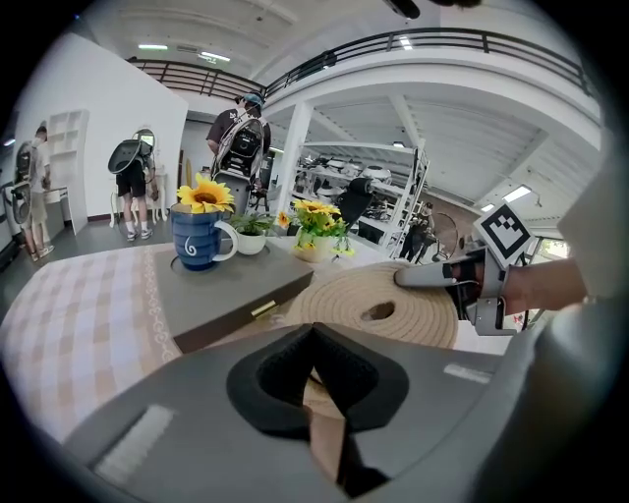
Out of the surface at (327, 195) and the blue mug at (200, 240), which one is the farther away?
The surface at (327, 195).
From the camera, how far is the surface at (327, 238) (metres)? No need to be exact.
0.39 metres.
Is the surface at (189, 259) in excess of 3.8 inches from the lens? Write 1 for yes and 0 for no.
1
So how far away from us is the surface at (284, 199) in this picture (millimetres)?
2669 millimetres.
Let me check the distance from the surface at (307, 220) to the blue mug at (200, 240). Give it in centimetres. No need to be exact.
24 centimetres.
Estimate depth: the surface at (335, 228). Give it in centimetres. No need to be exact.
38 centimetres.
